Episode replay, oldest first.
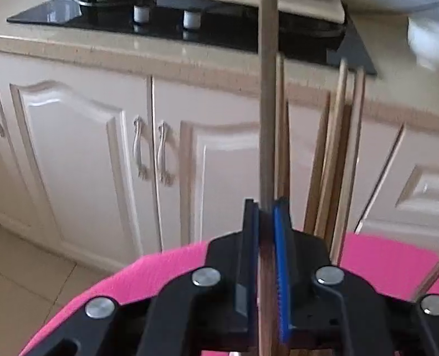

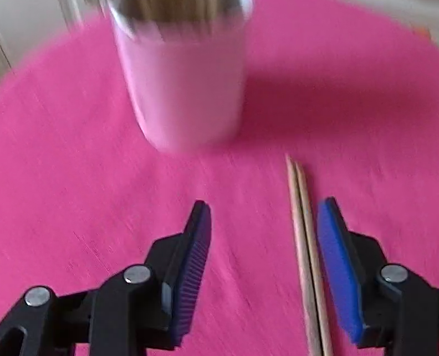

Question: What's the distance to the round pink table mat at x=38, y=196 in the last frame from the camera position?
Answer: about 233 millimetres

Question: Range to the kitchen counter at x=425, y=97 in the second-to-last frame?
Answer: about 474 millimetres

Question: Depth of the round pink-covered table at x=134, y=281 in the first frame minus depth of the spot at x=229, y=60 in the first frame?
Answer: about -192 millimetres

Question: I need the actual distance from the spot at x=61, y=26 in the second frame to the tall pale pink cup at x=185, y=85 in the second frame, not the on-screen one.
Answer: about 655 millimetres

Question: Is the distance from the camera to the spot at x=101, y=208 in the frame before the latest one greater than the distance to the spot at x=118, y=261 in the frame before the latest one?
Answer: no

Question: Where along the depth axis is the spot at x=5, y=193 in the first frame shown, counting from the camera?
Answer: about 914 millimetres

